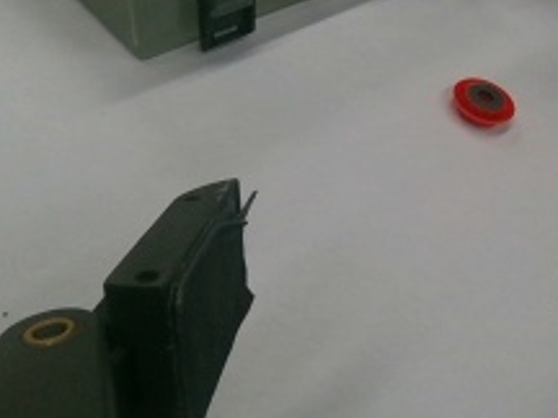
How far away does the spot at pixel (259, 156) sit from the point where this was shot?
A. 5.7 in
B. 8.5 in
B.
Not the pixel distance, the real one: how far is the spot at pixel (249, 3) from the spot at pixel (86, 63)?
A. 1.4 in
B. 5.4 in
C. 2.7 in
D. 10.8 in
C.
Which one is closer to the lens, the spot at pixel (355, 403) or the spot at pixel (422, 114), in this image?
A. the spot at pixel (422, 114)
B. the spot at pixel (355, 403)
B.
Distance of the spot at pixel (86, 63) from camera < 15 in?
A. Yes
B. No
A.
